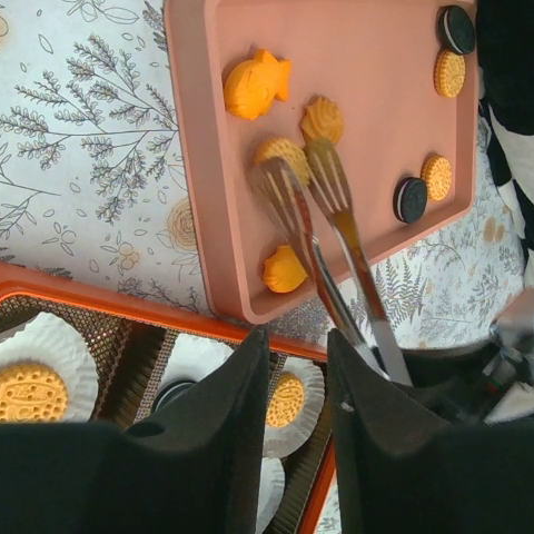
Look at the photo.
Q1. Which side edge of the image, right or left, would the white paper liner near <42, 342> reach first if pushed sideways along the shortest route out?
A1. left

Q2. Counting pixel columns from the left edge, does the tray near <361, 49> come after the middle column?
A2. yes

